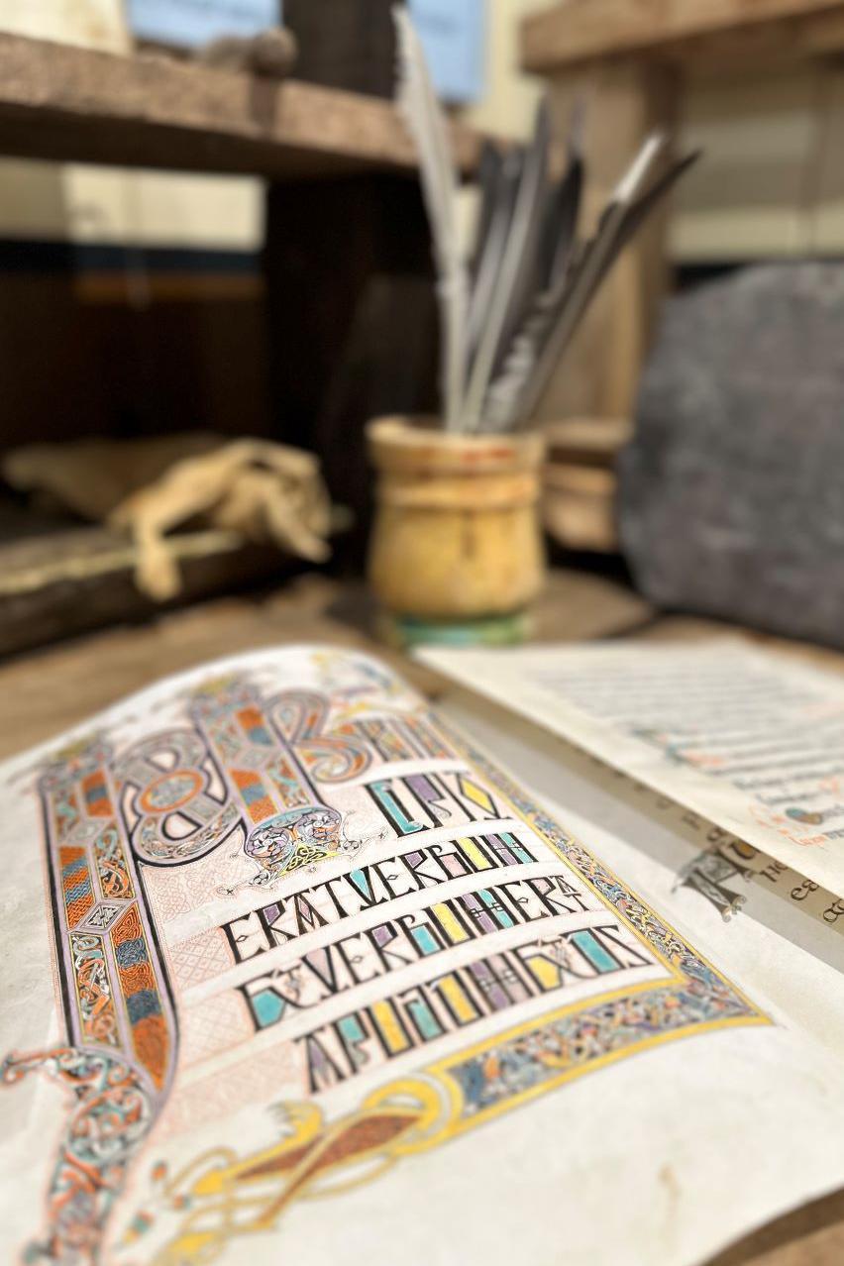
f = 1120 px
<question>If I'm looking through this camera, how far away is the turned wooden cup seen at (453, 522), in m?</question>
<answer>0.573 meters</answer>
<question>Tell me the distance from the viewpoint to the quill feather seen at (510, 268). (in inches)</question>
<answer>22.6 inches</answer>
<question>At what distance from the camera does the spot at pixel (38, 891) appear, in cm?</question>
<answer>37.6 centimeters</answer>
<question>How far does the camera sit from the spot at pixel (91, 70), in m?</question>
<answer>0.493 meters</answer>
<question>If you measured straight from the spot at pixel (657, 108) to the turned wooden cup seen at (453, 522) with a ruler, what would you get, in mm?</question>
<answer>424 millimeters</answer>
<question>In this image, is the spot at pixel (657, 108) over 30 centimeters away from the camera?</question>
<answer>Yep</answer>
